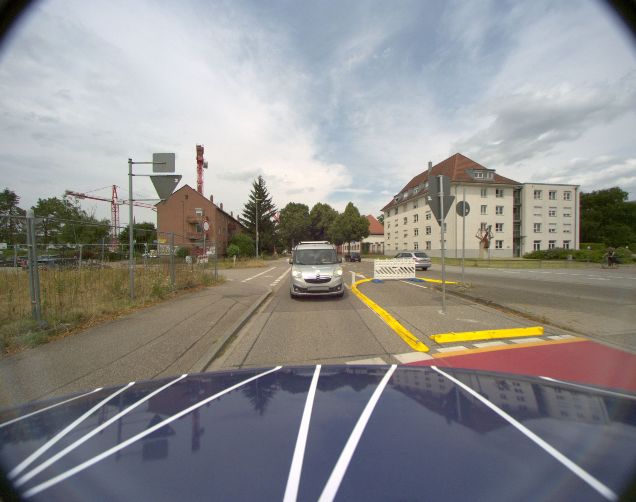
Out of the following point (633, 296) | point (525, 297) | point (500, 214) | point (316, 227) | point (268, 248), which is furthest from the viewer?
point (316, 227)

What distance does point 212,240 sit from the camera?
128 ft

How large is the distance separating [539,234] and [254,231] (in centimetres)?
5028

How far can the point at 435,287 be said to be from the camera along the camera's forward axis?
934cm

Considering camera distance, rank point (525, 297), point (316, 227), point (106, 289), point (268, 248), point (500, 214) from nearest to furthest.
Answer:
point (106, 289) → point (525, 297) → point (500, 214) → point (268, 248) → point (316, 227)

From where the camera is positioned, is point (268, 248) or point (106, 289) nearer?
point (106, 289)

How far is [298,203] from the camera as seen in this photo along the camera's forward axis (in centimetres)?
7743

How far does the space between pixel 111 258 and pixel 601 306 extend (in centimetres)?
5014

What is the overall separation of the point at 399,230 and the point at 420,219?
820 centimetres

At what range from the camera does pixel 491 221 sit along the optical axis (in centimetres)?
3488

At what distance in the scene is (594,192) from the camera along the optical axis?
5781cm

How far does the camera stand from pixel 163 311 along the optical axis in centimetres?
572

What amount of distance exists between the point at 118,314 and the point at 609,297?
14430mm

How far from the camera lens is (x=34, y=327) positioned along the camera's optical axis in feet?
11.6

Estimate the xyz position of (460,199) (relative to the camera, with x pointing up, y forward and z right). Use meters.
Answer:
(8.19, 33.92, 21.42)

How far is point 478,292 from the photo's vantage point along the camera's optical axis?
756 cm

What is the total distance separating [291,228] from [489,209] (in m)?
43.9

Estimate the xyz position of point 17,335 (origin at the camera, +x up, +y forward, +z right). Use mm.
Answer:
(-1221, 3321, -4493)

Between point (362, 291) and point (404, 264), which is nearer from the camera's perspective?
point (362, 291)

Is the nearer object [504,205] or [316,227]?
[504,205]

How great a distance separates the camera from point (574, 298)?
7304 millimetres

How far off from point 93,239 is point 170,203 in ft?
70.6

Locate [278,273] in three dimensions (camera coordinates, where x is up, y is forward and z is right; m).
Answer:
(-1.53, 16.75, -3.09)
